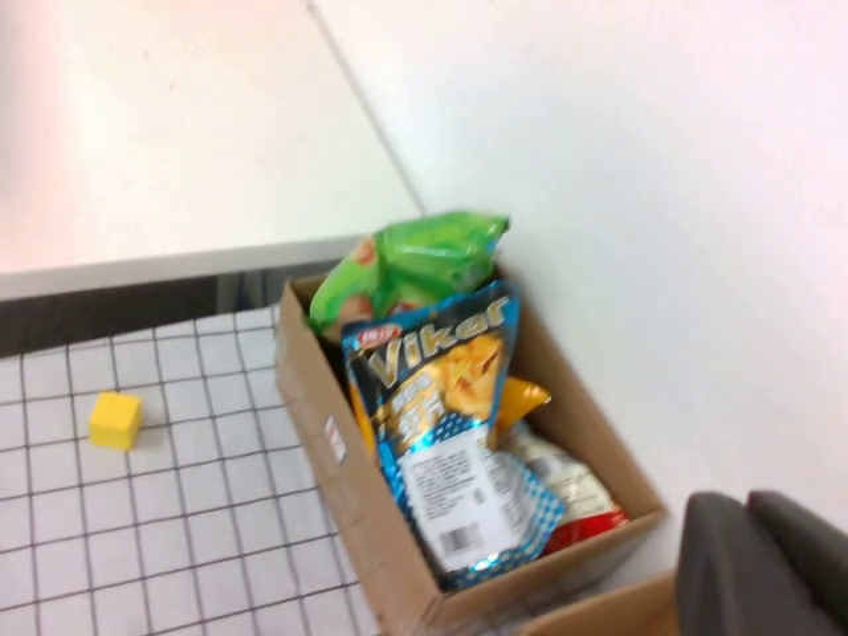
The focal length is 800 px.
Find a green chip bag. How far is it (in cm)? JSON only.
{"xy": [428, 259], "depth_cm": 65.4}
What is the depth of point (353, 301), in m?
0.638
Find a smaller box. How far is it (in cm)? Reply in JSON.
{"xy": [115, 416], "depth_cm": 69.8}
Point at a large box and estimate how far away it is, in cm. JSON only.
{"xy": [404, 595], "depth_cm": 59.1}
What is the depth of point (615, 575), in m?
0.711
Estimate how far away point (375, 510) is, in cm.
60.6
